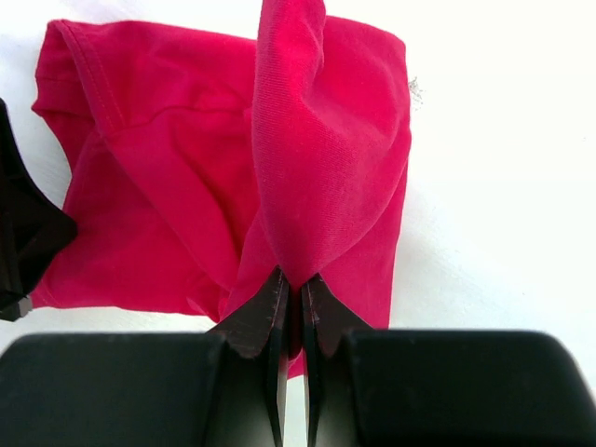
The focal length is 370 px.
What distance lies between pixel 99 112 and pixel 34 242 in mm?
88

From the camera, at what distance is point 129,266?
0.832 ft

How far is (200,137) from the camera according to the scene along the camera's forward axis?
242 mm

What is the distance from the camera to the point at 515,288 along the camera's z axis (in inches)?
11.57

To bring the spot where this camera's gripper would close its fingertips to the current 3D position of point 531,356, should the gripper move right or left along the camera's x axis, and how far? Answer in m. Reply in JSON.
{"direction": "right", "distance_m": 0.020}

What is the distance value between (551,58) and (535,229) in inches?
5.08

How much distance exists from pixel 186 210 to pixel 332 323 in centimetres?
17.9

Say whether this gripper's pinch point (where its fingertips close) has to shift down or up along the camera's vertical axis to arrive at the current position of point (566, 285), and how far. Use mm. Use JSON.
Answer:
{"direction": "down", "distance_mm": 31}

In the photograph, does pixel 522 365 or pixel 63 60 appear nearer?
pixel 522 365

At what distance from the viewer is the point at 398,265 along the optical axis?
28.2 cm

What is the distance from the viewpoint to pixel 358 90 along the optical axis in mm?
173

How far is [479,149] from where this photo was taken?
275 millimetres

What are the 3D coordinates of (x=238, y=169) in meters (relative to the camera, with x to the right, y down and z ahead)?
(-0.038, -0.036, 0.247)

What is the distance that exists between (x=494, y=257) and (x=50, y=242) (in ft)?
1.036

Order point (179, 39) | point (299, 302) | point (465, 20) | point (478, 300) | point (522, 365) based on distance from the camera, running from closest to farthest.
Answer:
point (522, 365) → point (299, 302) → point (179, 39) → point (465, 20) → point (478, 300)

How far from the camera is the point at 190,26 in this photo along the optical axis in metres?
0.246

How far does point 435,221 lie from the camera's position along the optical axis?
280 millimetres

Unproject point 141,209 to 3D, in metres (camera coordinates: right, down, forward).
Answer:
(-0.106, -0.008, 0.253)

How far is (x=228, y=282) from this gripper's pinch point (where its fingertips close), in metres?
0.106

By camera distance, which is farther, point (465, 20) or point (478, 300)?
point (478, 300)

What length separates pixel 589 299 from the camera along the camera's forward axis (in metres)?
0.302

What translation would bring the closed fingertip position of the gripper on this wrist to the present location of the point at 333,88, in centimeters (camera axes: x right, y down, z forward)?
(1.8, -8.2, 1.8)

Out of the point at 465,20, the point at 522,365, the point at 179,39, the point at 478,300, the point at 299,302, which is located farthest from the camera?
the point at 478,300

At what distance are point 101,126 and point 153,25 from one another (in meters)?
0.073

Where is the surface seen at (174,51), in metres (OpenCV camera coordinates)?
(-0.077, -0.109, 0.233)

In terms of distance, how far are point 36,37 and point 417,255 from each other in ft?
1.005

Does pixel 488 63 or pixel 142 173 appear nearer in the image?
pixel 142 173
